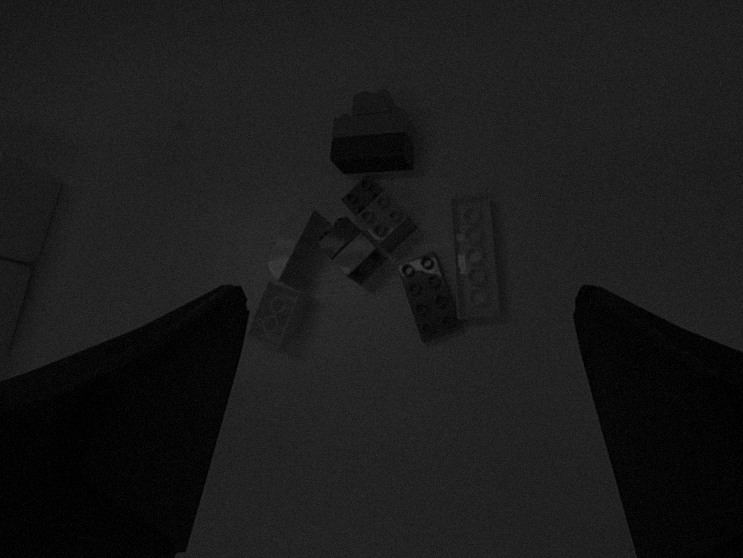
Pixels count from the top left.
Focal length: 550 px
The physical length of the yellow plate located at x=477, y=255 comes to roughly 3.8 inches.
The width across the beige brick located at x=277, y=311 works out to 1.4 inches.
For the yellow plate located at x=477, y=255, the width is 1.2 inches.
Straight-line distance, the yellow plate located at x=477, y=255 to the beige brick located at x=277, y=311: 6.4 inches.
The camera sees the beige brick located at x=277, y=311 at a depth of 17.0 inches.
